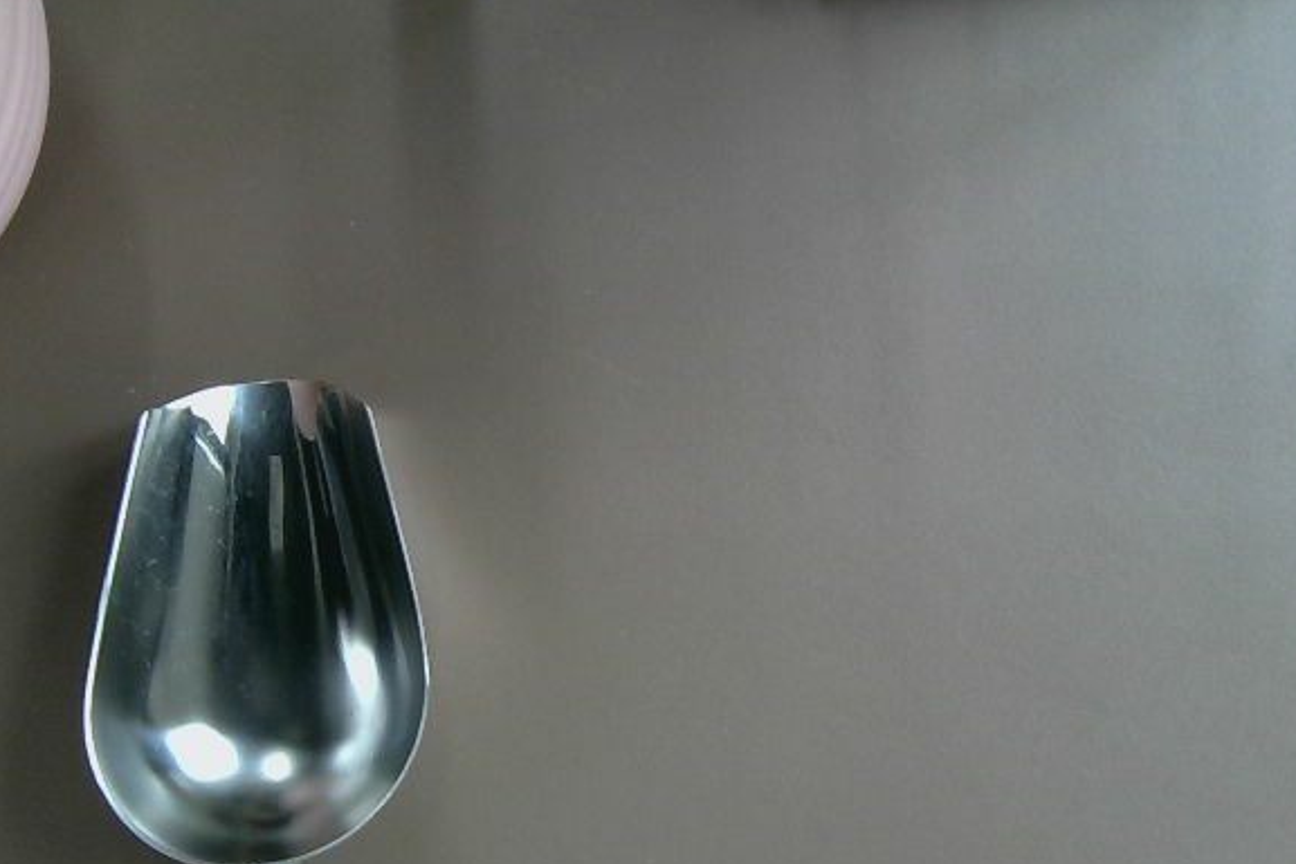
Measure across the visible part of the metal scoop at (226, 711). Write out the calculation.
True size: about 9.8 cm
Edge pixels: (86, 690), (419, 741)
Size in the image = sqrt((419 - 86)^2 + (741 - 690)^2) = 337 px
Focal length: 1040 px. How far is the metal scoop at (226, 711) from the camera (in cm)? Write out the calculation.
Depth = focal length * true size / size in the image = 1040 * 9.8 / 337 = 30.2 cm
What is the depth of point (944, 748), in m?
0.362
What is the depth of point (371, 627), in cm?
32.0
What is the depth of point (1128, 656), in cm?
36.7
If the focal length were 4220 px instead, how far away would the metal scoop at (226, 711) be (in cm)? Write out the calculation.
Depth = focal length * true size / size in the image = 4220 * 9.8 / 337 = 122.7 cm
